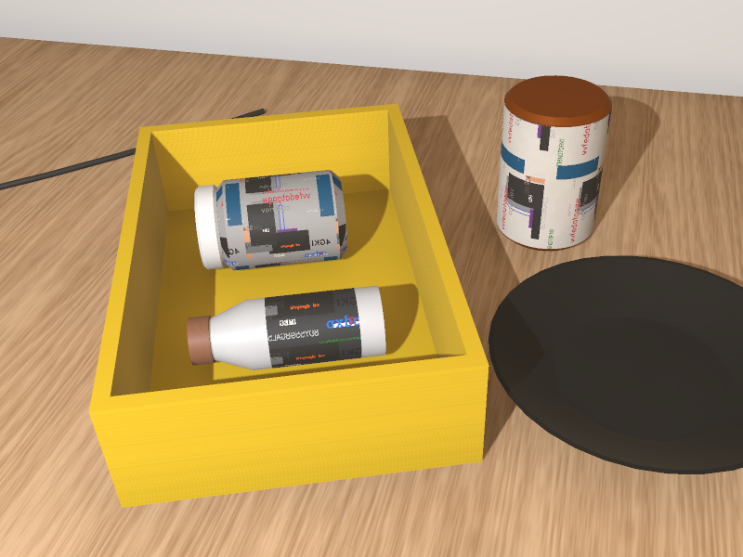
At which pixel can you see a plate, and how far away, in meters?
(628,361), 0.532 meters

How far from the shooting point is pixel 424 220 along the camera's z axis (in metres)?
0.54

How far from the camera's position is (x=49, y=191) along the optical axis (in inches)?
28.57

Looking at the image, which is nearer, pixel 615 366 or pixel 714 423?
pixel 714 423

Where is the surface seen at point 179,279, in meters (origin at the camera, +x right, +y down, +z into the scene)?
(-0.139, 0.001, 0.617)

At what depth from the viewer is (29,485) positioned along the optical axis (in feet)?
1.56

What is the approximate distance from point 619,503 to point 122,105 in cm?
62.5

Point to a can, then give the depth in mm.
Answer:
[552, 161], 582 mm

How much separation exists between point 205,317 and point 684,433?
0.955ft

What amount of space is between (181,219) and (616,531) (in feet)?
1.34

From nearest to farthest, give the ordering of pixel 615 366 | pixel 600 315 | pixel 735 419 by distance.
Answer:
pixel 735 419
pixel 615 366
pixel 600 315

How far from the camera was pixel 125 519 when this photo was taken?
1.497 ft

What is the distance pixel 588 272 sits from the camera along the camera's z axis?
57.9 cm

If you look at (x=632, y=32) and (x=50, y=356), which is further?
(x=632, y=32)

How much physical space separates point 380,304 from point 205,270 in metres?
0.17

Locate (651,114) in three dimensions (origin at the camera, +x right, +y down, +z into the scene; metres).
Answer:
(0.263, -0.154, 0.798)

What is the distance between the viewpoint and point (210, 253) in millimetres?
588

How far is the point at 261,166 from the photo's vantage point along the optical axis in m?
0.68

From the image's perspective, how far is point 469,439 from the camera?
0.47 metres
